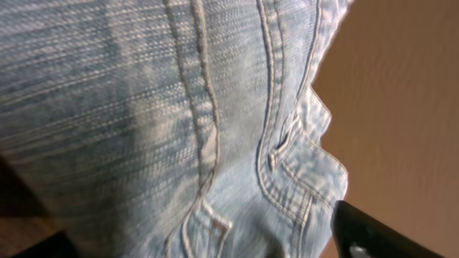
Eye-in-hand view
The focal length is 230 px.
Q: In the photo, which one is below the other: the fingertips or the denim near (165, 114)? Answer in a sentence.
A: The fingertips appear below the denim near (165, 114) in the photo.
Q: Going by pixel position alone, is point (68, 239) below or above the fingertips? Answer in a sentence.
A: Point (68, 239) appears below the fingertips in the camera image.
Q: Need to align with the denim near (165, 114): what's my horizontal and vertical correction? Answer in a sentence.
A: Lining up the fingers on the denim near (165, 114) means moving them 1.5 cm left and 5.0 cm up.
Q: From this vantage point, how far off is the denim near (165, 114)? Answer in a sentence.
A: Relative to the camera, the denim near (165, 114) sits at a depth of 5.9 cm.
